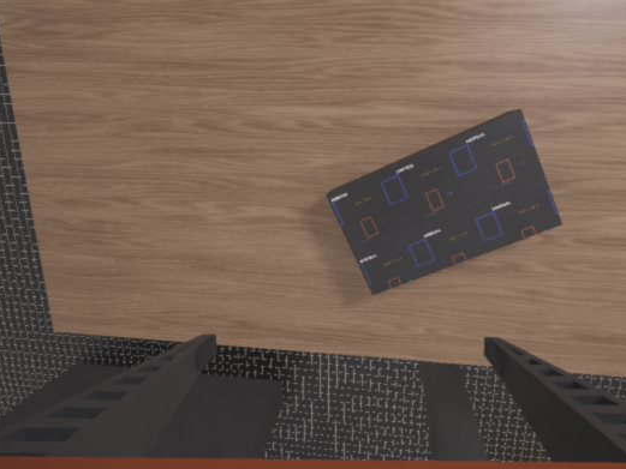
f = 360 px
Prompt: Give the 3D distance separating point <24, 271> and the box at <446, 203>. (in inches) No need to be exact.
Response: 72 inches

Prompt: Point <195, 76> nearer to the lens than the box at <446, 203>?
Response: no

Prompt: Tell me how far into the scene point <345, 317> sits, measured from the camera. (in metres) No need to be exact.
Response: 0.40 metres

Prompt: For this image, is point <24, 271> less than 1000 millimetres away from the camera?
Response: no

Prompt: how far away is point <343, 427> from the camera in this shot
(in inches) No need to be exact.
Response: 59 inches

